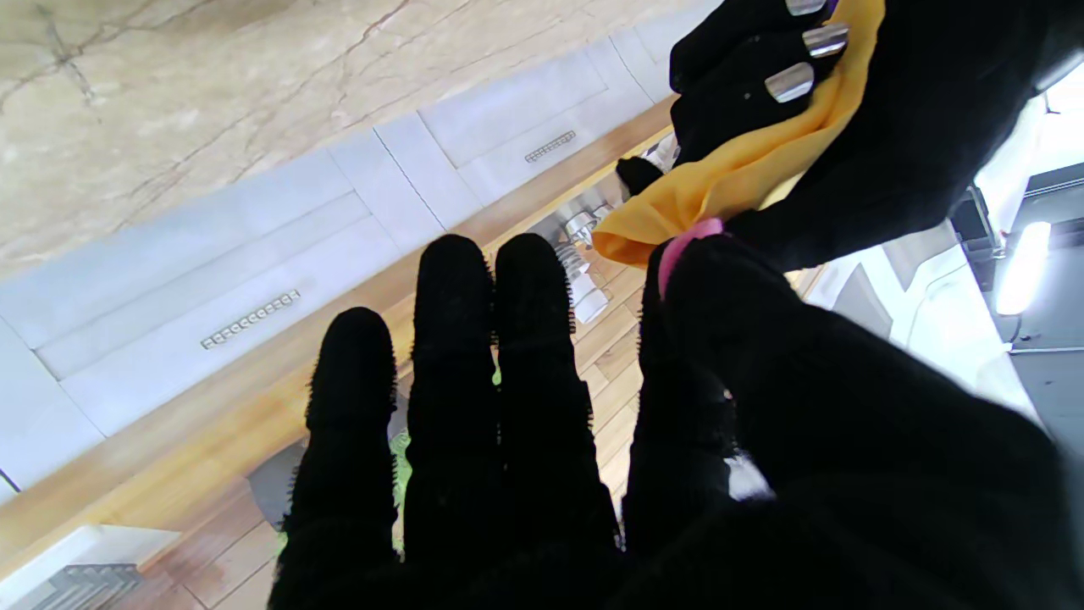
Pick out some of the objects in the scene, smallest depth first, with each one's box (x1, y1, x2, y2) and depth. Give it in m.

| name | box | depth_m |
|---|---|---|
| white drawer cabinet | [0, 321, 103, 489] | 0.301 |
| white drawer cabinet | [0, 146, 441, 485] | 0.329 |
| white drawer cabinet | [377, 39, 653, 216] | 0.500 |
| white drawer cabinet | [611, 0, 720, 103] | 0.634 |

